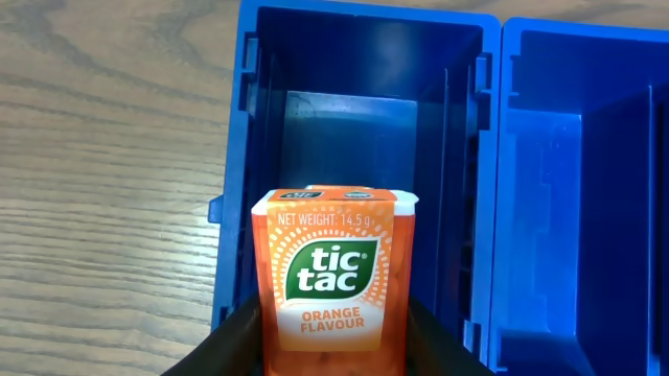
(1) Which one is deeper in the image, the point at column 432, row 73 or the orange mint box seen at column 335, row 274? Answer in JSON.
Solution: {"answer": "point at column 432, row 73"}
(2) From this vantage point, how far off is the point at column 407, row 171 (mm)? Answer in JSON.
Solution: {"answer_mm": 205}
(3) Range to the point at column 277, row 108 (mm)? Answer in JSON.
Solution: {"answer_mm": 180}
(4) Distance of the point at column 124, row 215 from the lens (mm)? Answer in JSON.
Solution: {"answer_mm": 204}
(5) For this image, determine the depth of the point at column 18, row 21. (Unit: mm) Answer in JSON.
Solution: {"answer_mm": 214}
